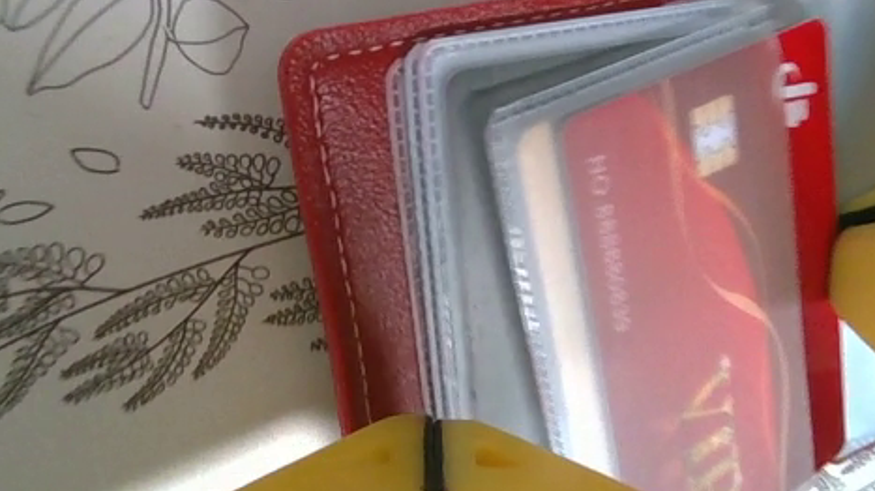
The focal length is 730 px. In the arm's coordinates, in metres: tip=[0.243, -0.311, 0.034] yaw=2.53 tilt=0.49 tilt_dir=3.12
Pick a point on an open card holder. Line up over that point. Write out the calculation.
Open card holder: pixel (347, 225)
Going straight down, the gripper lands at: (407, 426)
Offset right in the image ≈ -0.006 m
Offset up in the image ≈ 0.028 m
Image right, in the arm's axes = (cos(yaw), sin(yaw)) = (cos(2.53), sin(2.53)) = (-0.819, 0.574)
Image up, in the arm's axes = (-sin(yaw), cos(yaw)) = (-0.574, -0.819)
Move = offset right * image right + offset up * image up = -0.006 * (-0.819, 0.574) + 0.028 * (-0.574, -0.819) = (-0.011, -0.026) m
Target = tip + move = (0.243, -0.311) + (-0.011, -0.026) = (0.232, -0.337) m
Length of the move = sqrt((-0.011)^2 + (-0.026)^2) = 0.028 m
Lined up already (within 0.02 m)? 0.028 >= 0.02, so no
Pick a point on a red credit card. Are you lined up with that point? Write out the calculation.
Red credit card: pixel (656, 300)
Going straight down, the gripper lands at: (407, 426)
Offset right in the image ≈ 0.039 m
Offset up in the image ≈ 0.013 m
Image right, in the arm's axes = (cos(yaw), sin(yaw)) = (cos(2.53), sin(2.53)) = (-0.819, 0.574)
Image up, in the arm's axes = (-sin(yaw), cos(yaw)) = (-0.574, -0.819)
Move = offset right * image right + offset up * image up = 0.039 * (-0.819, 0.574) + 0.013 * (-0.574, -0.819) = (-0.039, 0.012) m
Target = tip + move = (0.243, -0.311) + (-0.039, 0.012) = (0.204, -0.299) m
Length of the move = sqrt((-0.039)^2 + 0.012^2) = 0.041 m
Lined up (within 0.02 m)? 0.041 >= 0.02, so no
